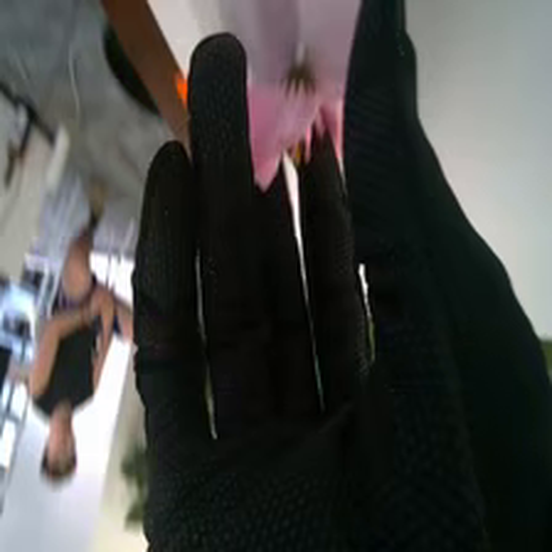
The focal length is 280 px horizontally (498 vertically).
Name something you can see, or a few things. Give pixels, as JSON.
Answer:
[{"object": "pink flower", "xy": [279, 124]}]

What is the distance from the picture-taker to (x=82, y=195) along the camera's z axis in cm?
214.7

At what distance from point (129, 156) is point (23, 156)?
57.4 centimetres

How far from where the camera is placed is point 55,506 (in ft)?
7.92

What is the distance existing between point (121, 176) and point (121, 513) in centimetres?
174.5

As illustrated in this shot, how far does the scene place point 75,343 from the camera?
7.013 feet

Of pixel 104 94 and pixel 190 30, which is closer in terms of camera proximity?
pixel 190 30

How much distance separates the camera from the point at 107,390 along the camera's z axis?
2.59 metres

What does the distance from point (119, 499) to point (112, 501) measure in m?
0.06

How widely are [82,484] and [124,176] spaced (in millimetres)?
1650

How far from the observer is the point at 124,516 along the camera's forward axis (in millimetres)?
2520

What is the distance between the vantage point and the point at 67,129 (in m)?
1.70

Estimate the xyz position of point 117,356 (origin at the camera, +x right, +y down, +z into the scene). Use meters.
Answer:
(-1.553, 0.442, 2.659)

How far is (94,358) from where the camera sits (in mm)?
2234

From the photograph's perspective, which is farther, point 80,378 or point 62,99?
point 80,378

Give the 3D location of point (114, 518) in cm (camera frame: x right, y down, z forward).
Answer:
(-146.9, 123.1, 246.9)

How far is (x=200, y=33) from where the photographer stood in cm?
13.5

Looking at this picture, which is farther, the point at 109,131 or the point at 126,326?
the point at 126,326
